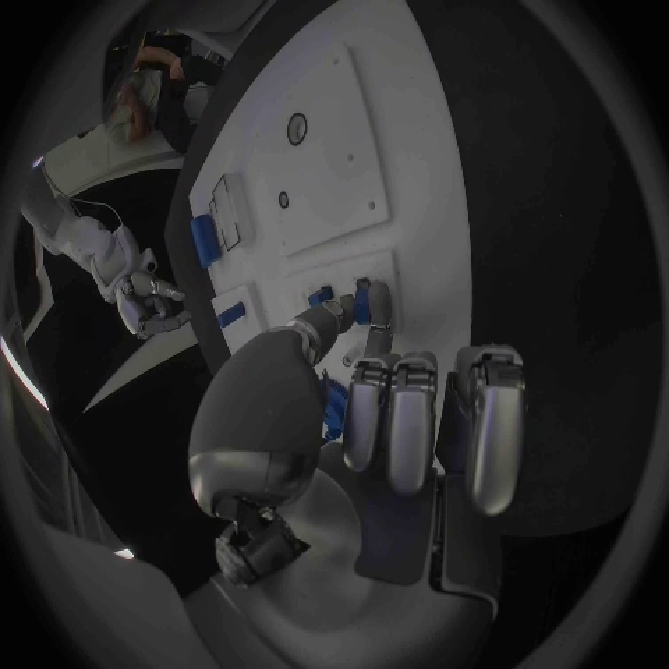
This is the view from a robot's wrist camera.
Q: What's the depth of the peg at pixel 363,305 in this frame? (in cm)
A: 13.3 centimetres
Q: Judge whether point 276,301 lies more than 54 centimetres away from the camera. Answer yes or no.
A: no
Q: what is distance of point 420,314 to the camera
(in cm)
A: 13.4 centimetres
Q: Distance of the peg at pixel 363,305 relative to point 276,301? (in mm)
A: 124 millimetres
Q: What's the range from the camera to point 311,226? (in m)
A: 0.144 metres
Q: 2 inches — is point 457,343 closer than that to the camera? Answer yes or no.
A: no
